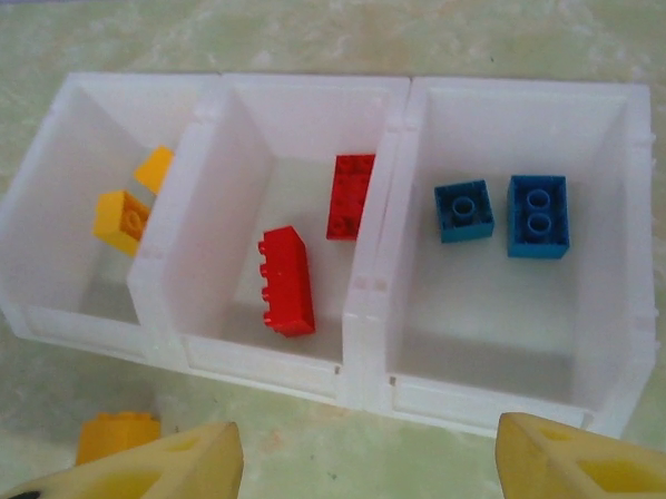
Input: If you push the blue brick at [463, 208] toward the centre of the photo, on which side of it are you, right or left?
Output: right
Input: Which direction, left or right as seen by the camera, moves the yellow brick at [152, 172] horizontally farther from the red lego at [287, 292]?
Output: left
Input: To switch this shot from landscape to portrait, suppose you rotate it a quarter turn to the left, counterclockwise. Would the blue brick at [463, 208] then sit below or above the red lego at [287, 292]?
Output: above
